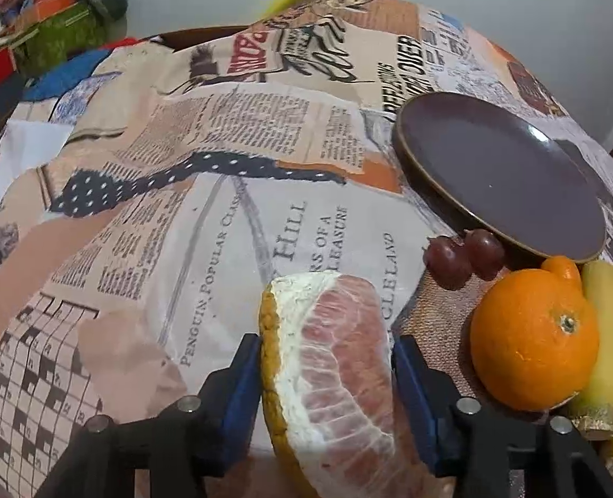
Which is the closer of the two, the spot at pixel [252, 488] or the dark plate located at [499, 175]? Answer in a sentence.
Comparing the spot at pixel [252, 488] and the dark plate located at [499, 175], the smaller distance from the camera belongs to the spot at pixel [252, 488].
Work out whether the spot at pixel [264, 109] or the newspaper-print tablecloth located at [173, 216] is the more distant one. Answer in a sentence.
Of the spot at pixel [264, 109] and the newspaper-print tablecloth located at [173, 216], the one with the larger depth is the spot at pixel [264, 109].
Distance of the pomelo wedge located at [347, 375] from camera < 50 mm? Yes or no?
no
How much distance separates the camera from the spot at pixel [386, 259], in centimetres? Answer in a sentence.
From the lens, the spot at pixel [386, 259] is about 14.8 cm away.
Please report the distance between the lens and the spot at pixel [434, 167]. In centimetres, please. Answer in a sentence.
Looking through the camera, the spot at pixel [434, 167] is about 19.8 cm away.
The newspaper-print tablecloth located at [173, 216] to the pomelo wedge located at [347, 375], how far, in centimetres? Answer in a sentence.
The segment joining the newspaper-print tablecloth located at [173, 216] and the pomelo wedge located at [347, 375] has a length of 10.8 cm.
